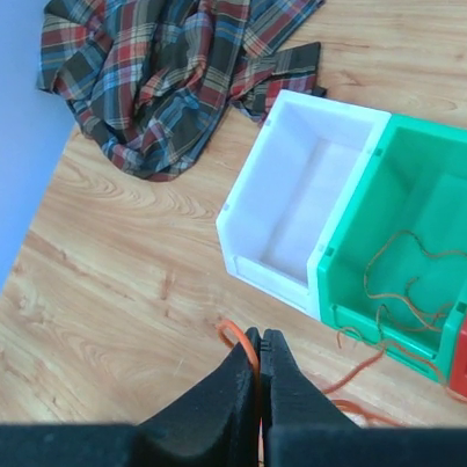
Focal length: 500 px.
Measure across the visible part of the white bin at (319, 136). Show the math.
Physical span ≈ 18.3 cm
Opposite edges: (261, 289), (327, 100)
Span in pixels = √((327 − 261)² + (289 − 100)²) = 200 px
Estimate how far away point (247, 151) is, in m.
0.58
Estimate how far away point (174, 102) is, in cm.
61.4
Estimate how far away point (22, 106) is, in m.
0.74
